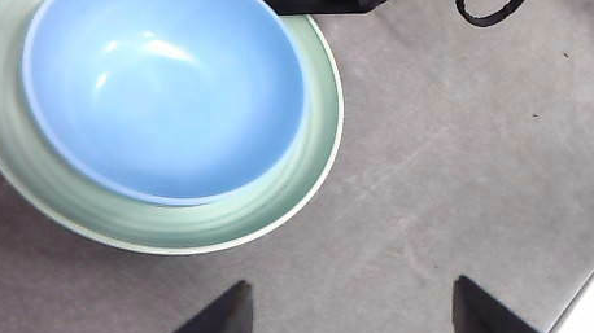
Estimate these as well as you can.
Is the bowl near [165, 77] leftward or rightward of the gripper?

The bowl is positioned to the gripper's left.

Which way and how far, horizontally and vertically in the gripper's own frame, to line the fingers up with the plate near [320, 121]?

Aligning the claw with the plate near [320, 121] in the end effector's frame takes 0.022 m to the left and 0.037 m down.

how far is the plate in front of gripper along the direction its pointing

For the fingertips to be even with the plate, the arm must advance 0.244 m.

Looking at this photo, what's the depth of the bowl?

From the lens, the bowl is about 0.348 m away.

